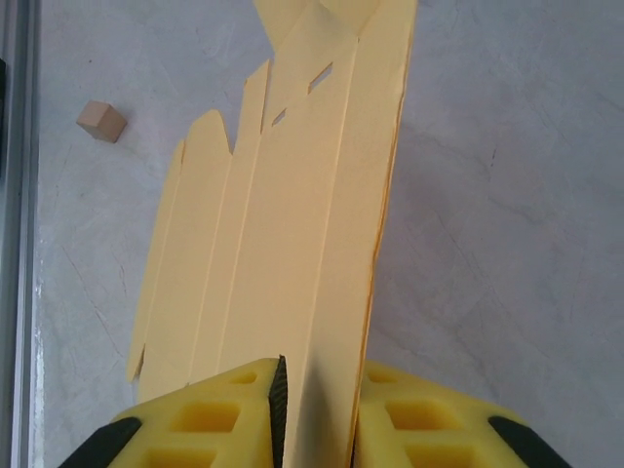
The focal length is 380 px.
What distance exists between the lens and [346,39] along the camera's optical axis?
11.8 cm

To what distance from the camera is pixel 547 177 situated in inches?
12.39

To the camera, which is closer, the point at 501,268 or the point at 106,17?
the point at 501,268

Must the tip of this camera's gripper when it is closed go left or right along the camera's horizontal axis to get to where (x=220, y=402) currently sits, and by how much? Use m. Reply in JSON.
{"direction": "left", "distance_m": 0.017}

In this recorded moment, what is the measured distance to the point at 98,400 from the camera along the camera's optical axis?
0.321 m

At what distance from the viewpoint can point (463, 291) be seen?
0.296 meters

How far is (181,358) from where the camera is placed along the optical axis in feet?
0.766

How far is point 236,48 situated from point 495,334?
0.393 meters

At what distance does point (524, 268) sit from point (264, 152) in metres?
0.229

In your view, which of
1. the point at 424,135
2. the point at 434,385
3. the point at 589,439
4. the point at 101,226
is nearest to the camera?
the point at 434,385

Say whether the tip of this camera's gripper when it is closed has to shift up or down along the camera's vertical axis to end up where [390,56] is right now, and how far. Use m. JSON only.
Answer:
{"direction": "up", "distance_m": 0.076}

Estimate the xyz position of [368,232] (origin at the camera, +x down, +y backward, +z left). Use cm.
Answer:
(-0.1, -7.8, -1.2)

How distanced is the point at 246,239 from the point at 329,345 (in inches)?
3.99

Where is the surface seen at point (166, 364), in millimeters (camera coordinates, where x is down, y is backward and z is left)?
(87, -256, 95)

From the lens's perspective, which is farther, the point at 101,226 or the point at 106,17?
the point at 106,17

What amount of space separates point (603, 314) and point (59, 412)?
437 mm

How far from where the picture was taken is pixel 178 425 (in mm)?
64

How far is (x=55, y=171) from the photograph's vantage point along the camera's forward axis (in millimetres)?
421

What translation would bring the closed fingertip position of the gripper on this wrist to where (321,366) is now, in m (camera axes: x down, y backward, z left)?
(-0.006, 0.008, -0.002)

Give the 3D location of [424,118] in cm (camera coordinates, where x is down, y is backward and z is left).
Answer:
(-10.9, -35.6, -10.9)

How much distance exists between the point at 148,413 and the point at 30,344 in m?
0.374

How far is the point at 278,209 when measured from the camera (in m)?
0.149

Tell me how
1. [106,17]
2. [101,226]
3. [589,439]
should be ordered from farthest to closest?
[106,17] > [101,226] > [589,439]

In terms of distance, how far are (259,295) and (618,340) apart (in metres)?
0.268

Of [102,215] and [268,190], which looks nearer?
[268,190]

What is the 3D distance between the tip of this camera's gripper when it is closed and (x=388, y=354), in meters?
0.214

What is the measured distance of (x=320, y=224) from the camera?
114mm
